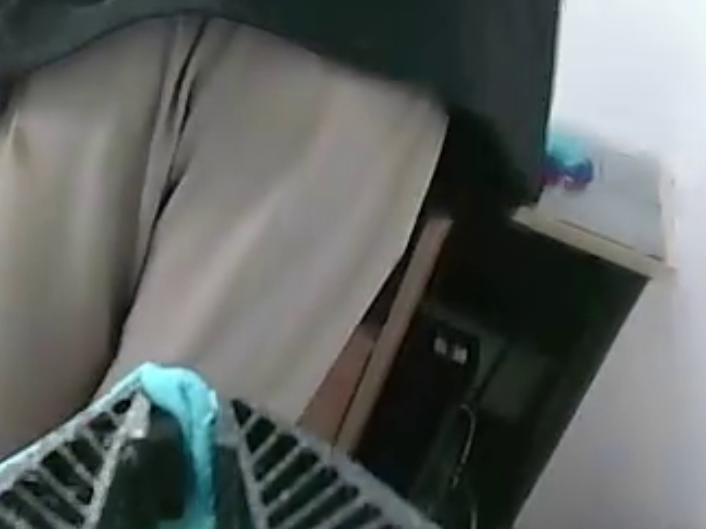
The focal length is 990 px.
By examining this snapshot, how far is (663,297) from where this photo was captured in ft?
4.168

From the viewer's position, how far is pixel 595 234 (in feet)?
3.423

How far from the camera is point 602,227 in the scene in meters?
1.064

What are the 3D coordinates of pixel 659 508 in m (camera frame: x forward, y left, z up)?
(1.334, -0.387, -0.311)

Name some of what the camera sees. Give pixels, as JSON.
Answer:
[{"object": "teal shirt", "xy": [181, 390]}]

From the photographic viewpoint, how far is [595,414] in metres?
1.333

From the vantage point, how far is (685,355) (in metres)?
1.260

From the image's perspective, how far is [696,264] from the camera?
49.42 inches

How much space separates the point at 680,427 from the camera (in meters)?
1.283

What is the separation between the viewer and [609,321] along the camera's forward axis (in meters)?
1.146

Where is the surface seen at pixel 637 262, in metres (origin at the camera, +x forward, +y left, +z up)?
(1.038, -0.283, 0.003)
